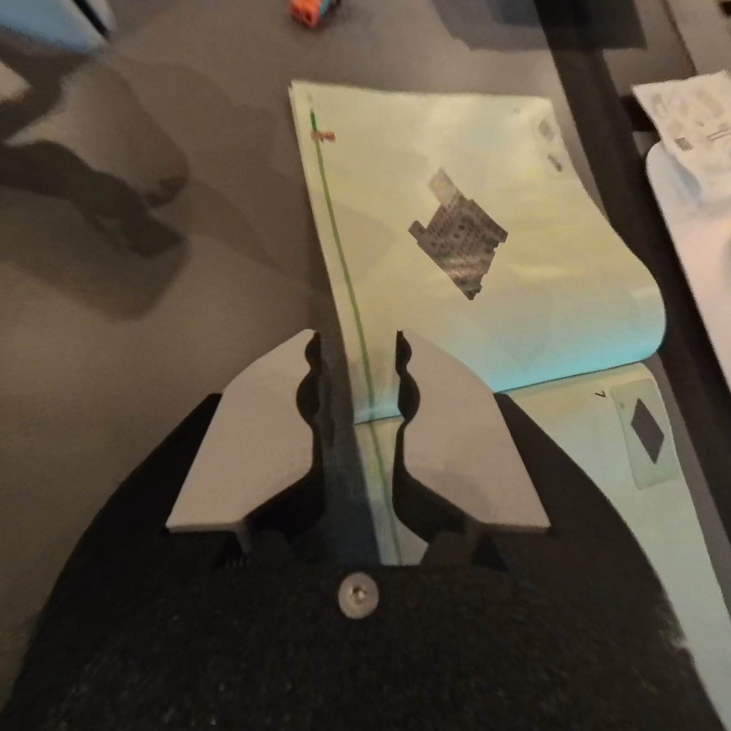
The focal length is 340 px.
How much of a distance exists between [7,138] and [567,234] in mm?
287

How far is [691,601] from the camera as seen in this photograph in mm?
185

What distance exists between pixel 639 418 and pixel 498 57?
251 millimetres

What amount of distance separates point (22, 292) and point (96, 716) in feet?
0.563

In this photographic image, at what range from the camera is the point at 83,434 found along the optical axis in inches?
5.49

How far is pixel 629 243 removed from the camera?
0.225 meters

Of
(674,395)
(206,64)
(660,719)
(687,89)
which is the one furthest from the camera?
(687,89)

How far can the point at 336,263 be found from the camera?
165 mm

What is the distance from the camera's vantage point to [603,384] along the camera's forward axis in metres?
0.195

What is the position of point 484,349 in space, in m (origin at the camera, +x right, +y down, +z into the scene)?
(0.057, -0.008, 0.166)

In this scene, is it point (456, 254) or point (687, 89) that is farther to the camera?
point (687, 89)

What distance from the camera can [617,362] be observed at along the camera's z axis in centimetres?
19.5

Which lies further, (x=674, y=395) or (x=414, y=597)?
(x=674, y=395)

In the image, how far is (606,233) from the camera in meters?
0.202

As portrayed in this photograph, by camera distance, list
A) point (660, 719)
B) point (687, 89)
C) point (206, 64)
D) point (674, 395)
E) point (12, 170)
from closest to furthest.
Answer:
point (660, 719) → point (12, 170) → point (206, 64) → point (674, 395) → point (687, 89)

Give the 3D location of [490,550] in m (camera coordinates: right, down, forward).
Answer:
(0.022, 0.033, 0.062)

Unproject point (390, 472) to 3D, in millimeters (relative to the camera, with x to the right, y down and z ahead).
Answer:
(11, 49, 160)

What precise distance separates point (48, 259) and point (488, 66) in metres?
0.283

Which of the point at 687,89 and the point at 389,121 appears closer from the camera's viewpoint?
the point at 389,121

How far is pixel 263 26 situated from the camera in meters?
0.193

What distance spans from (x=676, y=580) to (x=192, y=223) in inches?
12.12

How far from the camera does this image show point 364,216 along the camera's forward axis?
180mm

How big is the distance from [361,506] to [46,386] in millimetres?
144
